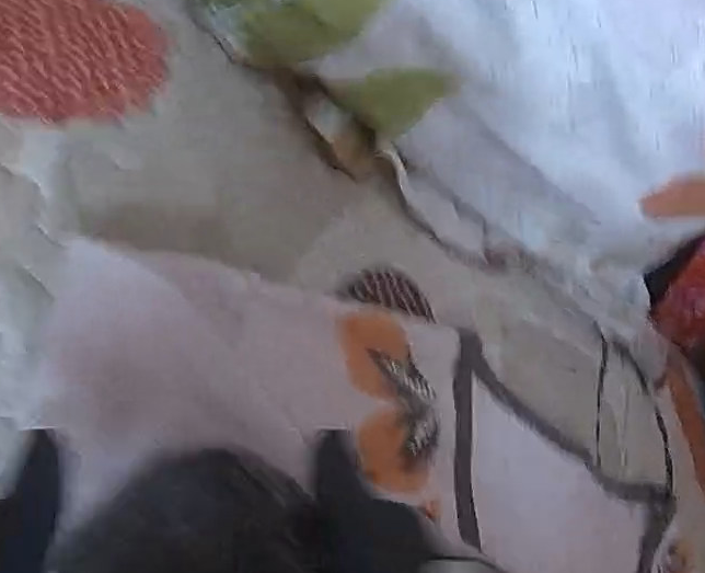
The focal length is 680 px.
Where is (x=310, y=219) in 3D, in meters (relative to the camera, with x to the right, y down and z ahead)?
(-0.015, -0.023, 0.234)

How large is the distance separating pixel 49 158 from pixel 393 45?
5.28 inches

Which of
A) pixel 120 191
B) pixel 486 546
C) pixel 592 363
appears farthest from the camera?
pixel 592 363

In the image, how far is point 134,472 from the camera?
0.157 meters

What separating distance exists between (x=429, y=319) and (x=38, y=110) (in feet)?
0.519

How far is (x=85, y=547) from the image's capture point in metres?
0.142

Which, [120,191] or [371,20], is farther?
[371,20]

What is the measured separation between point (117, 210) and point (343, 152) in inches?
3.99

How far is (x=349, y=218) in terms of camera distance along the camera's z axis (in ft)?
0.813

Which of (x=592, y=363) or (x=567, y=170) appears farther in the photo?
(x=592, y=363)

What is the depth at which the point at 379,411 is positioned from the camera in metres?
0.220

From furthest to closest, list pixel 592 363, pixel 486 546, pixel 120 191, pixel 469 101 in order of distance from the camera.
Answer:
pixel 592 363 > pixel 469 101 > pixel 486 546 > pixel 120 191

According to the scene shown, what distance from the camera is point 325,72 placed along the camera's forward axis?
0.801 ft

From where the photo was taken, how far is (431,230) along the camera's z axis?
277mm

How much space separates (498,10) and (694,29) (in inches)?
3.71

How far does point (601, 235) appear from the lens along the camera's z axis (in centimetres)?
30.6

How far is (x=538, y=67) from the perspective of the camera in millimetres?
248

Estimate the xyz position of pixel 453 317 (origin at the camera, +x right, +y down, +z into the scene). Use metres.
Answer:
(0.041, 0.012, 0.268)

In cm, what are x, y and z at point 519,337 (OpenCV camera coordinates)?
(7.5, 2.3, 29.5)

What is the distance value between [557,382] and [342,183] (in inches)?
5.54

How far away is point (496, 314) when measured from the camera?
289mm

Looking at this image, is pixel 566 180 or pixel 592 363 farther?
pixel 592 363

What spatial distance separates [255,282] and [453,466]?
0.323ft
